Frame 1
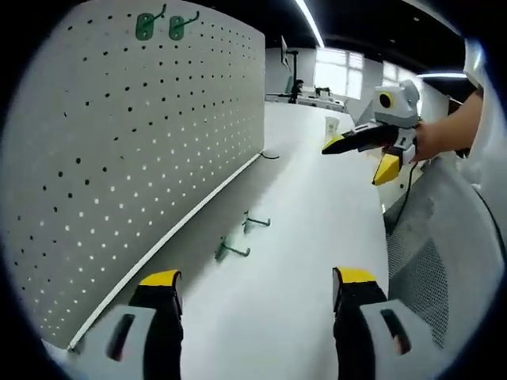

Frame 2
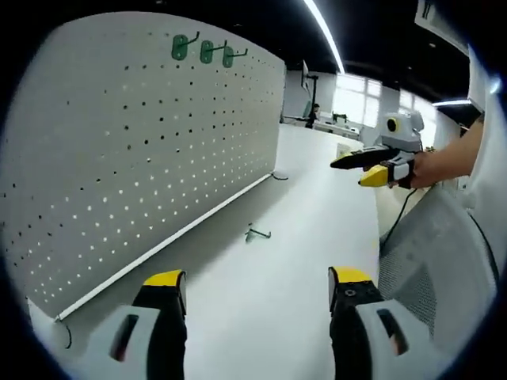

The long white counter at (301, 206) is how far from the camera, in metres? Approx. 0.398 m
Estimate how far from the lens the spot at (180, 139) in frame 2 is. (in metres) Approx. 0.227 m
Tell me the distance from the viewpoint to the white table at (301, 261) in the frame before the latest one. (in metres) Approx. 0.220 m
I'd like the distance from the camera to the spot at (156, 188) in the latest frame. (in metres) Approx. 0.217 m
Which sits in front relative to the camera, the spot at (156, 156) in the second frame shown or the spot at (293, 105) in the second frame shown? The spot at (156, 156) in the second frame shown
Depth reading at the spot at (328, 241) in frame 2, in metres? Approx. 0.295 m
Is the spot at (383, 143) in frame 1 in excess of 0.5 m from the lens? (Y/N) N
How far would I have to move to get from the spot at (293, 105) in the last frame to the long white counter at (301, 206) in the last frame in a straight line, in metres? Approx. 5.157 m
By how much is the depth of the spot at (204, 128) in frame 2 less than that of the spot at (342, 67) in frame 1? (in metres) 3.396 m
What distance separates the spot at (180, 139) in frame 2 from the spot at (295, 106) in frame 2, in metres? Approx. 5.281 m
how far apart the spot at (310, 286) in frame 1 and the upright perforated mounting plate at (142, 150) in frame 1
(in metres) Approx. 0.275 m
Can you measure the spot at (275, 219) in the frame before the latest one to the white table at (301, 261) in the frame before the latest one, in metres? Approx. 0.092 m
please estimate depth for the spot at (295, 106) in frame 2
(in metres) Approx. 4.610 m
